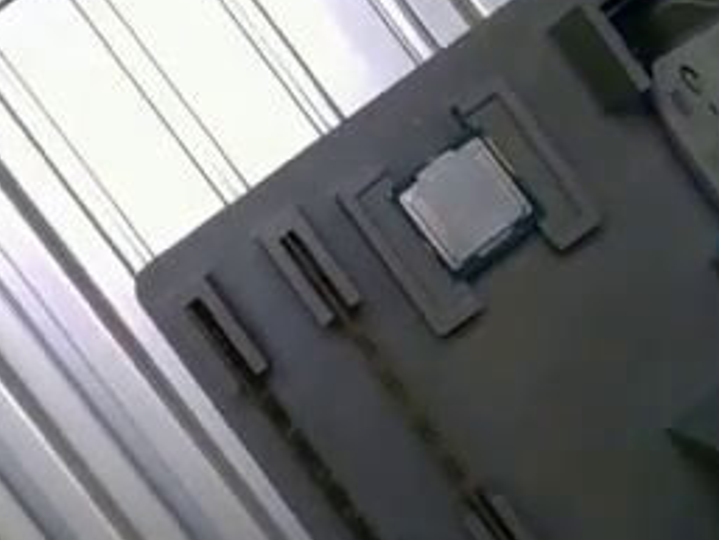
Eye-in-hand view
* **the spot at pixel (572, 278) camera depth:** 369 millimetres
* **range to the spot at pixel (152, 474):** 368 millimetres
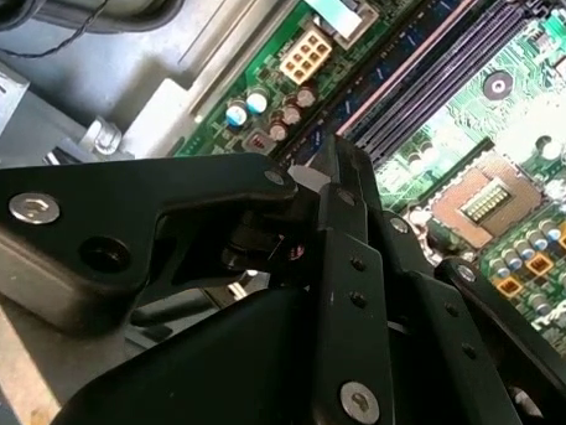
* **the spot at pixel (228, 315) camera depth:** 80 millimetres
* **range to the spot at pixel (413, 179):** 212 millimetres
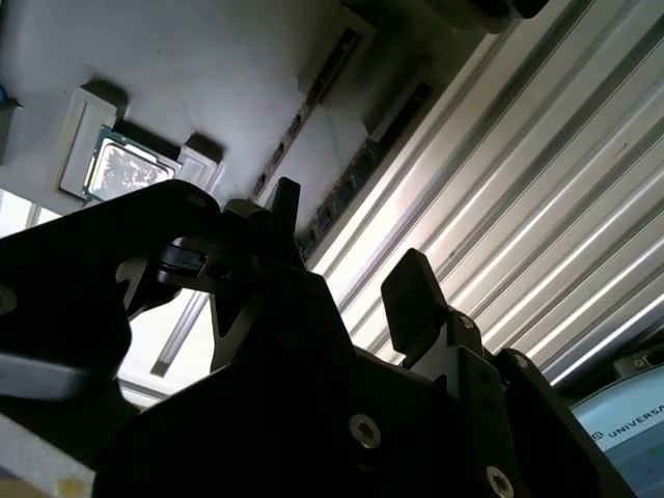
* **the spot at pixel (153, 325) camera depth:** 260 millimetres
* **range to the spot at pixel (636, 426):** 278 millimetres
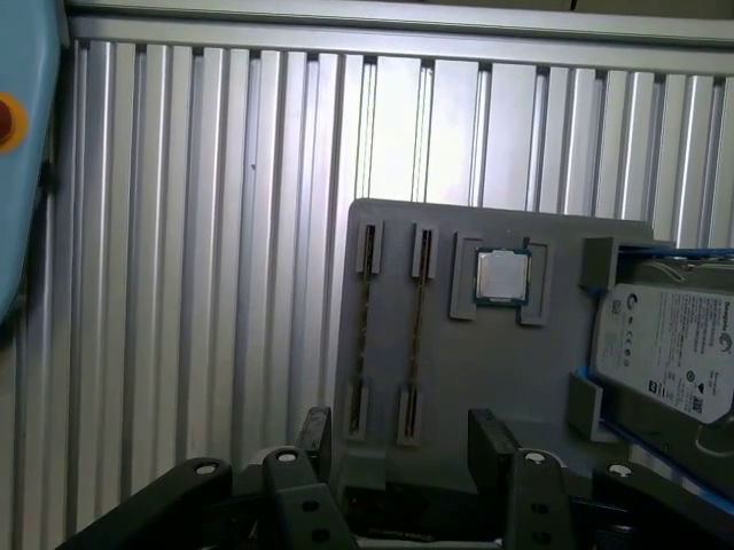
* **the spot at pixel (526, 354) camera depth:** 307 millimetres
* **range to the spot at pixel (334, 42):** 307 millimetres
